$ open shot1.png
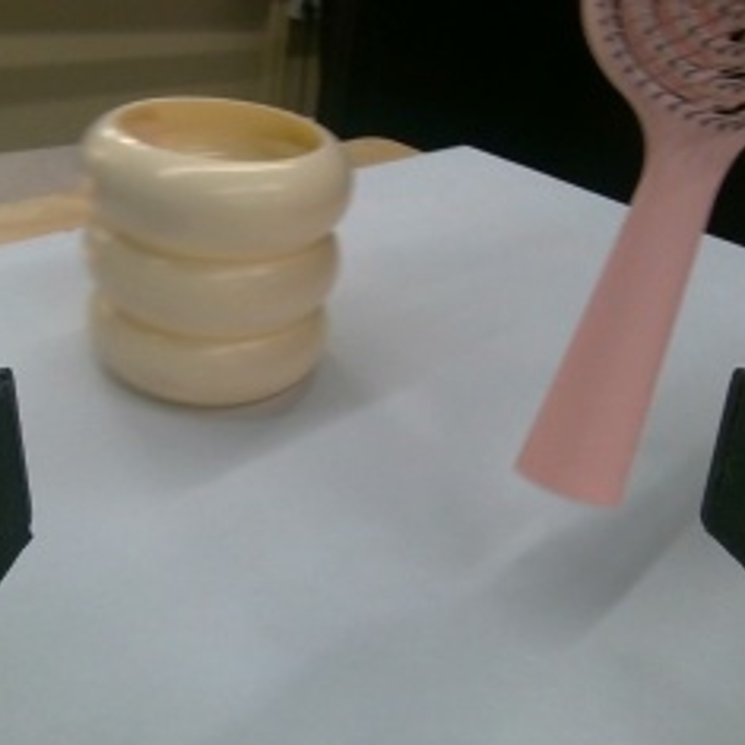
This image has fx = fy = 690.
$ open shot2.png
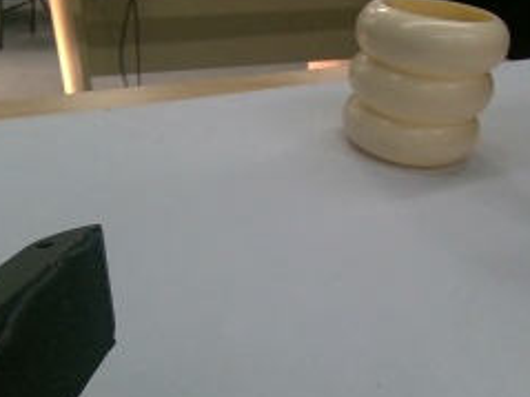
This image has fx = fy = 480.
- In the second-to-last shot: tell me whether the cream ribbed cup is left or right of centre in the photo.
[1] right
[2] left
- 2
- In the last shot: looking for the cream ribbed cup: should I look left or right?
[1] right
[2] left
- 1
